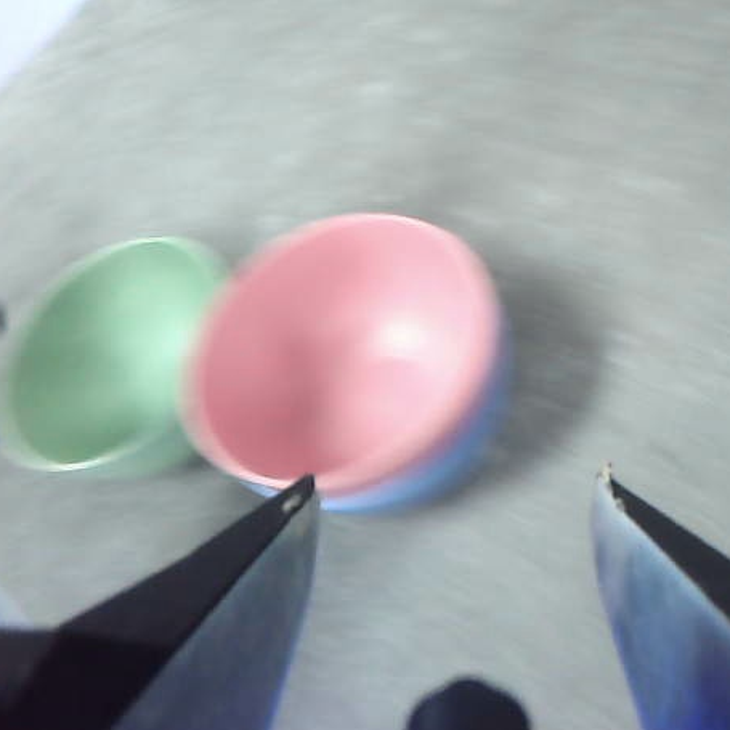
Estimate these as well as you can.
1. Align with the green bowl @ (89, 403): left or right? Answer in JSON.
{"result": "left"}
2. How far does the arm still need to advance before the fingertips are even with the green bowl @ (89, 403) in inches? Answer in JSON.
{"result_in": 12.3}
